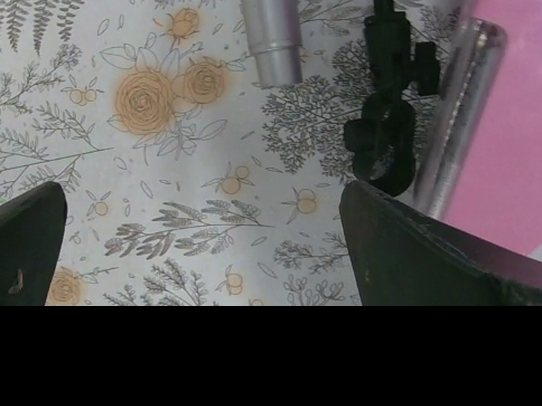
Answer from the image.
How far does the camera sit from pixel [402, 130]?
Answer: roughly 0.264 m
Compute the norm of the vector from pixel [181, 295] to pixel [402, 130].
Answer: roughly 0.171 m
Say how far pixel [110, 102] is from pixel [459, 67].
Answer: roughly 0.205 m
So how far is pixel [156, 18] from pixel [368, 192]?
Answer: roughly 0.219 m
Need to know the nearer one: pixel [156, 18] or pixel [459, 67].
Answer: pixel [459, 67]
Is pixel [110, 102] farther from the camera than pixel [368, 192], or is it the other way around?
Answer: pixel [110, 102]
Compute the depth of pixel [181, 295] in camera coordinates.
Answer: roughly 0.311 m
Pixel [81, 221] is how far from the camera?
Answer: roughly 0.314 m
